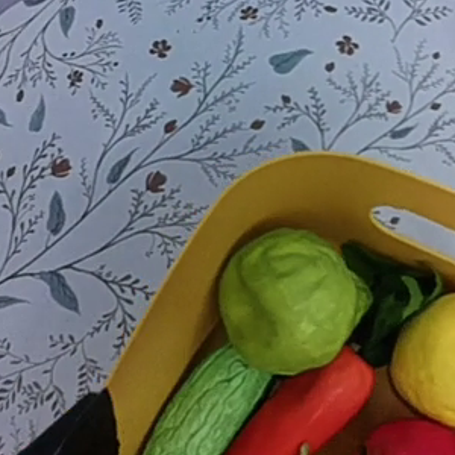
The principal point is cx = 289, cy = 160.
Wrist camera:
**where is the food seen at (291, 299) relative to the camera? answer as x, y, z in centimetres, using x right, y down, z forward.**
[0.1, 6.2, 22.5]

